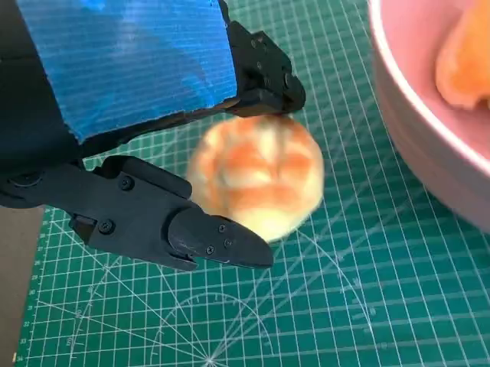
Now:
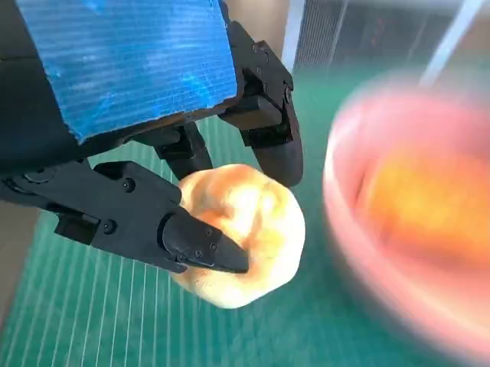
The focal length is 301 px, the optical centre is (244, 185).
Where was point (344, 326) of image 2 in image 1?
[416, 237]
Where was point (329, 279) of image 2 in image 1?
[394, 181]
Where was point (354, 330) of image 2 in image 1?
[431, 242]
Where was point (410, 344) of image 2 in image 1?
out of view
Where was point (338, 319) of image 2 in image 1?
[407, 230]
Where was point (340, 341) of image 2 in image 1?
[409, 256]
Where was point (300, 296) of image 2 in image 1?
[354, 204]
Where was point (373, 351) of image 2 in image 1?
[458, 267]
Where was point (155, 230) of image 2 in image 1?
on the gripper
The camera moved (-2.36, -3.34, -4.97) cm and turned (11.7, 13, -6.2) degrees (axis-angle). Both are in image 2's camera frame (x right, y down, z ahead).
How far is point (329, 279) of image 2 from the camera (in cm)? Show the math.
Same point in image 1: (394, 181)
Lens distortion: small
Without the rotation = (394, 181) rotated by (-11.7, -13, 6.2) degrees = (315, 253)
Shift in y = 253 − 279 = -26 px
Pixels from centre = 253 − 185 = 68 px
Depth = (focal length × move down − pixels from centre × move ahead) / shift = (301 × (-3.34) − 68 × (-4.97)) / (-26) = (-1005.34 − (-337.96)) / (-26) = -667.38 / (-26) = 25.7 cm
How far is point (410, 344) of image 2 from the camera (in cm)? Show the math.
Same point in image 1: out of view, so can't triangulate
Depth by eye ≈ 22.2 cm
